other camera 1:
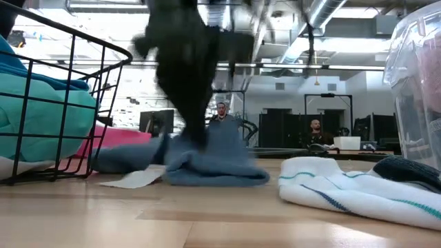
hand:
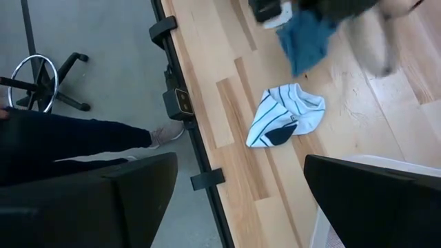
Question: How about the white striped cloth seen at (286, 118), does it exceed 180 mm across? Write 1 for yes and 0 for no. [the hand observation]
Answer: 0

